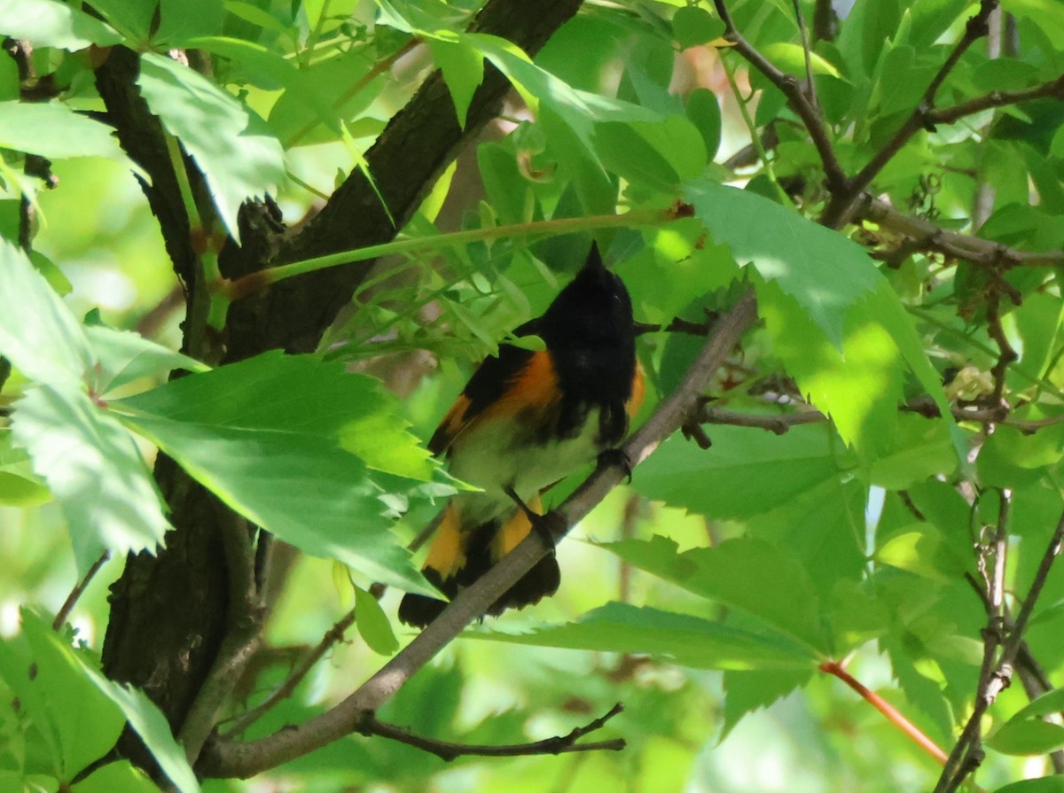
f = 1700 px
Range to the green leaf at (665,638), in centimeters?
about 45.8 centimeters
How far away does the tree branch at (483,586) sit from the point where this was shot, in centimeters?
about 47.0 centimeters
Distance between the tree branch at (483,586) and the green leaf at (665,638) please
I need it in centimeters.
about 5.2 centimeters
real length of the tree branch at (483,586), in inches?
about 7.9 inches
